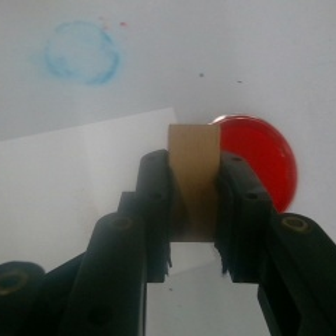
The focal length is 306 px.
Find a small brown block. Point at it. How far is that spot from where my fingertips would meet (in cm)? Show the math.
Where the fingertips would meet: pixel (189, 185), depth ≈ 11.2 cm
Small brown block: pixel (194, 168), depth ≈ 9.1 cm
Ahead = object depth - fingertip depth = 9.1 - 11.2 = -2.1 cm
Right of the fingertips ≈ -0.1 cm
Down from the fingertips ≈ -0.6 cm
Distance = √(ahead² + right² + down²) = √((-2.1)² + (-0.1)² + (-0.6)²) = 2.2 cm
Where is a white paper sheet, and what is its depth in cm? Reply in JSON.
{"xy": [45, 182], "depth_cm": 19.1}
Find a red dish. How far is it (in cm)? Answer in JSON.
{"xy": [265, 164], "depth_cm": 20.5}
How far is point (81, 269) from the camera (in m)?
0.058
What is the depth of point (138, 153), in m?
0.203
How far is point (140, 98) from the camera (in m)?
0.208
